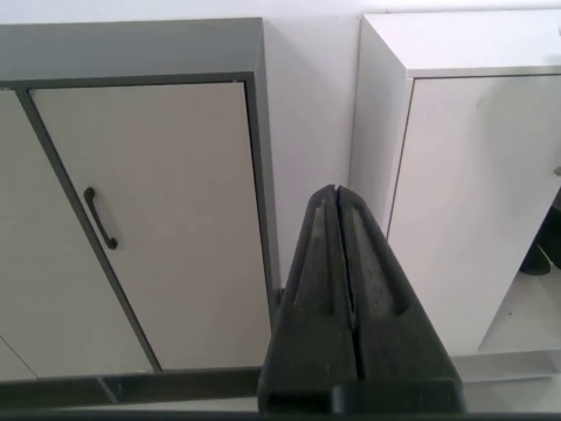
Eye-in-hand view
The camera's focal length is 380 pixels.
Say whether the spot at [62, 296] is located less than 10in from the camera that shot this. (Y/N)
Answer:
N.
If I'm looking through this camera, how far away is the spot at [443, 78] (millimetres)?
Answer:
Around 458mm.
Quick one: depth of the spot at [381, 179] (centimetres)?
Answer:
59.0cm.
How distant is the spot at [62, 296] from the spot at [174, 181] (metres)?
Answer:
Estimated: 0.335m.
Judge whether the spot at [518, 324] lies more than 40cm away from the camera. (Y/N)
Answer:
Y.
